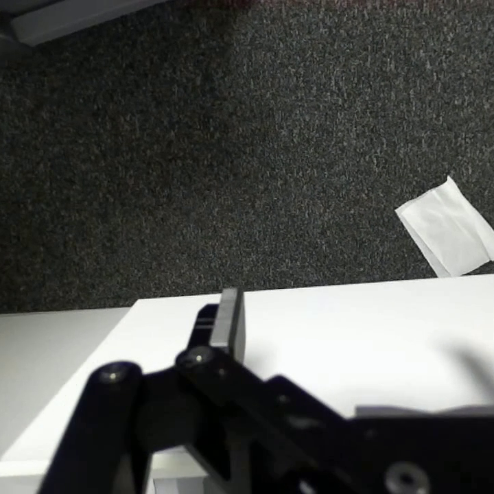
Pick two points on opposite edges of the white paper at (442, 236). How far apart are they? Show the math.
Actual size ≈ 14.0 cm
Edges: (421, 251), (478, 212)
Size in pixels = √((478 − 421)² + (251 − 212)²) = 69 px
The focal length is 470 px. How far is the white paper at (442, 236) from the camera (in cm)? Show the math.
Depth = focal length × actual size / size in pixels = 470 × 14.0 / 69 = 95.4 cm
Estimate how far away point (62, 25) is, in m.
0.851
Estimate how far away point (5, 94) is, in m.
0.953
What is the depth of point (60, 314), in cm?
92.9
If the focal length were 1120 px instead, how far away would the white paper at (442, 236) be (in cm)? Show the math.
Depth = focal length × actual size / size in pixels = 1120 × 14.0 / 69 = 227.2 cm
